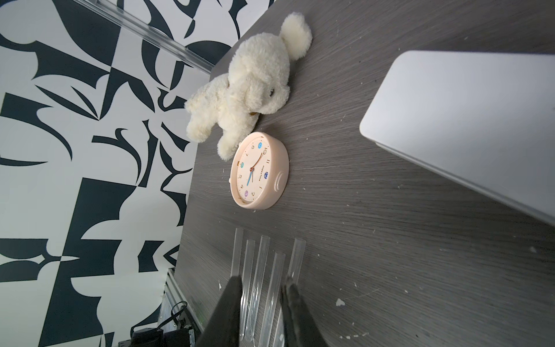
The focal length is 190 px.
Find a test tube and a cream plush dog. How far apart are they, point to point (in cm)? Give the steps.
Test tube: pixel (264, 240), depth ≈ 31.7 cm
Cream plush dog: pixel (249, 92), depth ≈ 28.4 cm
Offset across the image ≈ 21.4 cm
Depth offset = 31.7 - 28.4 = 3.3 cm
Total distance = √(offset across the image² + depth offset²) = √(21.4² + 3.3²) = 21.7 cm
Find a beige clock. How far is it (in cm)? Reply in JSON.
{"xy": [259, 176], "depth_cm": 31.1}
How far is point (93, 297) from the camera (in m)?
0.56
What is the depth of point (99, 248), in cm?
56.8
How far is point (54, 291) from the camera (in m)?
0.51
